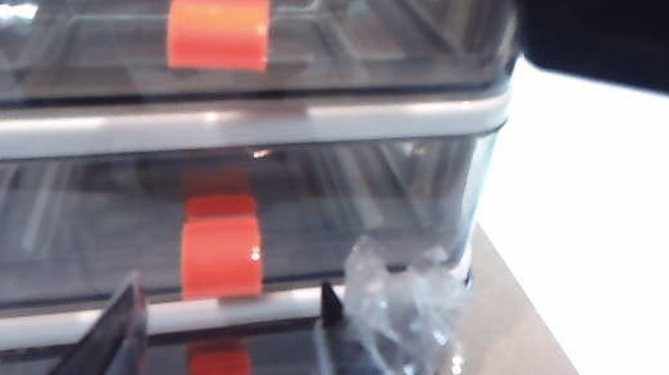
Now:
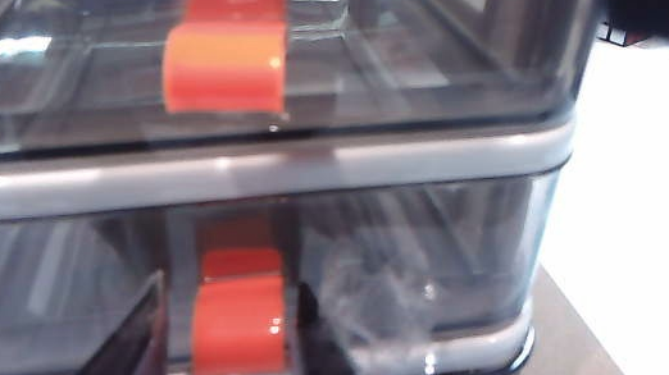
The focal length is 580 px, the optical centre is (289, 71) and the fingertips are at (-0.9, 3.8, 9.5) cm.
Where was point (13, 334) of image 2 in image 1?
[11, 269]
